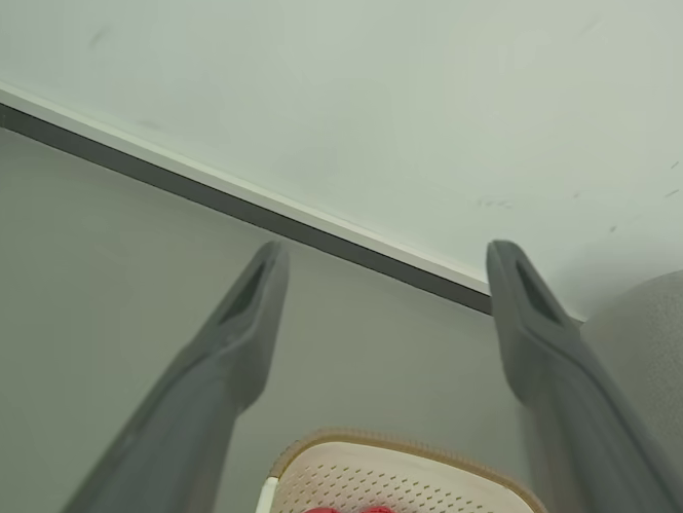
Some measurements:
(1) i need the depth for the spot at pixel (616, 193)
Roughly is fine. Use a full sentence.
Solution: The distance between the lens and the spot at pixel (616, 193) is 68 centimetres.
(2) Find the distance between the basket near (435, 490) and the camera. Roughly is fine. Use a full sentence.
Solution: Seen from the camera, the basket near (435, 490) lies at a depth of 50 centimetres.
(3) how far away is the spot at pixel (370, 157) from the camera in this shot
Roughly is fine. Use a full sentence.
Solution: The spot at pixel (370, 157) appears at a camera distance of 69 centimetres.
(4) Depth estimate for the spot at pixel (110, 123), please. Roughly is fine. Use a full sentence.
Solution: The camera's distance to the spot at pixel (110, 123) comes out to 70 centimetres.
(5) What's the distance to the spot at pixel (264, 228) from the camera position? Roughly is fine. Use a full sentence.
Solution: The range from the camera to the spot at pixel (264, 228) is 79 centimetres.
